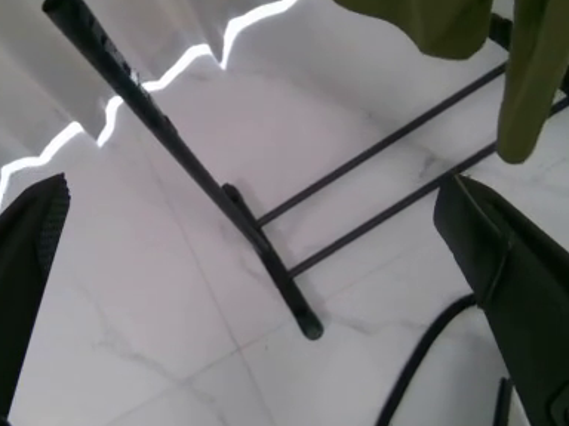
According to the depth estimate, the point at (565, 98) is 1.06 m from the camera.
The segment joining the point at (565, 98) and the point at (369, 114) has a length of 0.39 m.
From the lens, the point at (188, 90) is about 1.32 m away.
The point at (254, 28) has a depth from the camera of 1.35 m.
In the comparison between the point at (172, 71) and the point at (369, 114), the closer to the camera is the point at (369, 114).
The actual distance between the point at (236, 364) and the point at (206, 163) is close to 0.50 m.
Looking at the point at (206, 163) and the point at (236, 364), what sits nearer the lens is the point at (236, 364).
